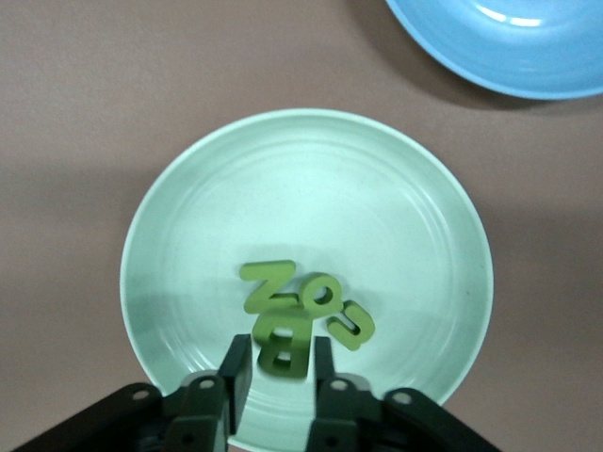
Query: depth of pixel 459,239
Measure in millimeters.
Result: 197 mm.
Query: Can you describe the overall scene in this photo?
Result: A round, pale dish sits on a plain brownish surface with a small group of letter-shaped pieces on it. Part of another dish shows at the top right, and the dark jaws of a gripper reach in from the bottom edge.
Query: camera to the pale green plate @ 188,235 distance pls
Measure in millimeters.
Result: 203 mm.
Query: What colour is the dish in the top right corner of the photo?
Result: The dish in the top right corner is blue.
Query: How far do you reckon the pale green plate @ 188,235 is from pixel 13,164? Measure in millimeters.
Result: 108 mm.
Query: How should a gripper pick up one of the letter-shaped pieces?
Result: It should close gently on opposite edges of a single letter, taking care not to drag the neighbouring pieces along.
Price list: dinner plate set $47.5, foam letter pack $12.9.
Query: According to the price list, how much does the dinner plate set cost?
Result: $47.5
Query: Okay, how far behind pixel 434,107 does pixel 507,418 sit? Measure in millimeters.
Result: 41 mm.
